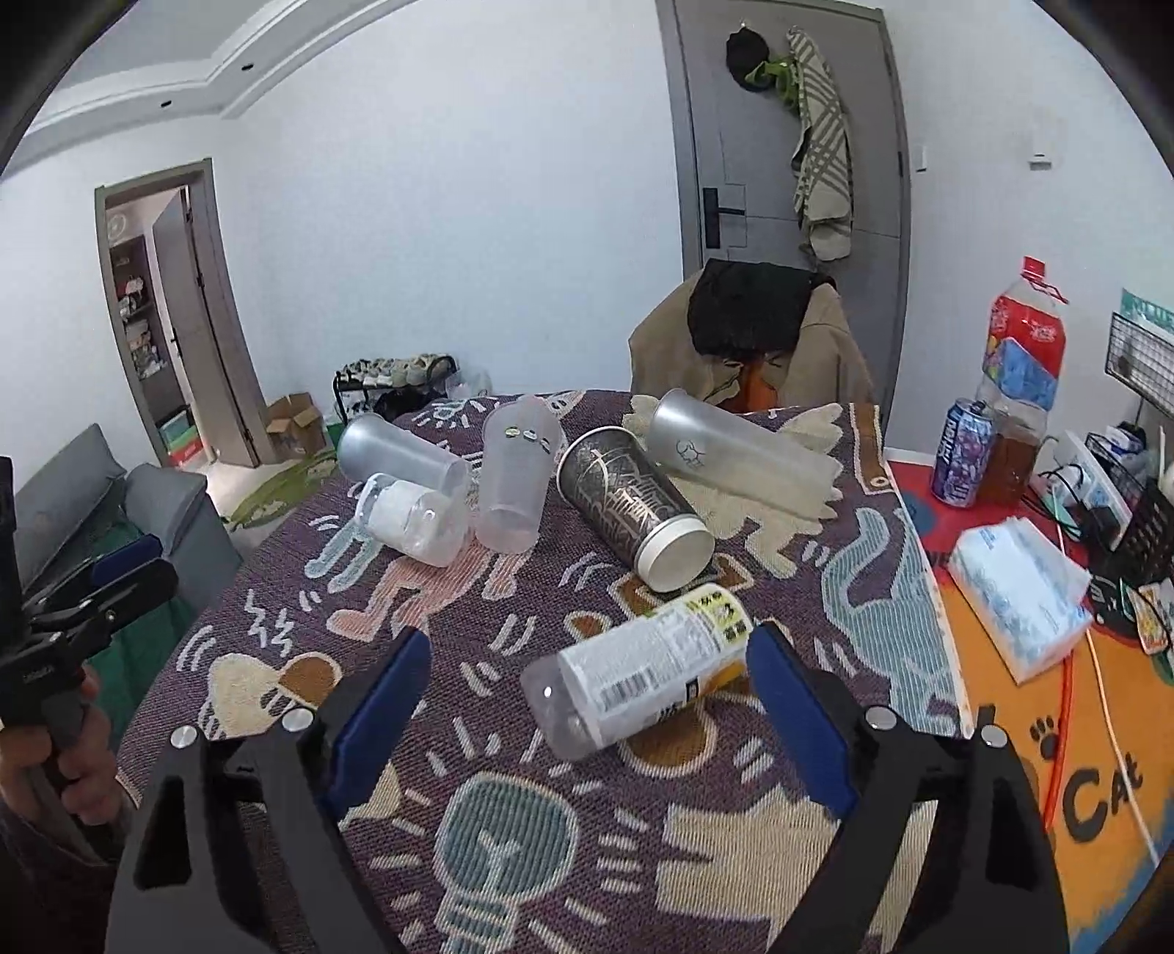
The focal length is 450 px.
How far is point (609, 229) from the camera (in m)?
1.497
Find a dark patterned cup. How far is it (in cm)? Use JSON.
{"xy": [635, 503], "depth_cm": 33.7}
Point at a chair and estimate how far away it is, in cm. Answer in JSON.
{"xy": [757, 387], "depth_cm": 92.6}
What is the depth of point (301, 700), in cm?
27.2
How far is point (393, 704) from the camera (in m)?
0.088
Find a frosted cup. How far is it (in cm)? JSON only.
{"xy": [514, 478], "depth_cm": 40.3}
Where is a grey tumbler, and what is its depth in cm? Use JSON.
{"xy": [400, 452], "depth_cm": 45.4}
